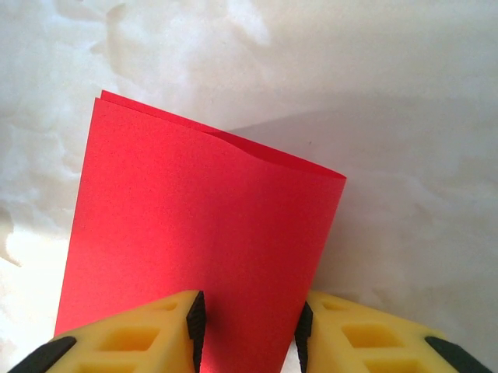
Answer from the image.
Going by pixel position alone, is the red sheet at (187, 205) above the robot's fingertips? yes
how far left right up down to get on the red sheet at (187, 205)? 20 mm to the left, 24 mm up
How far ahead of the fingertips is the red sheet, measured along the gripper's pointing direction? approx. 19 mm
